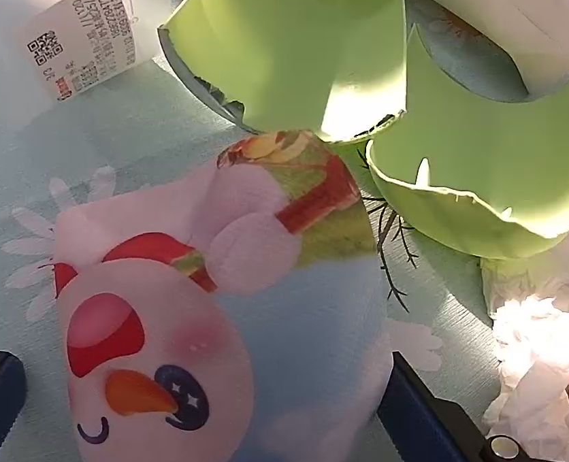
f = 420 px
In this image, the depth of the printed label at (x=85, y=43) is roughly 10 cm.
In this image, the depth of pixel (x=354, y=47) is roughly 14 cm.
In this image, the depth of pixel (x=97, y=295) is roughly 8 cm.
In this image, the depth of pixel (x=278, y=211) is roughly 8 cm.
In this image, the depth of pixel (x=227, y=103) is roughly 13 cm.
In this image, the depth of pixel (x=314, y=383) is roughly 8 cm.
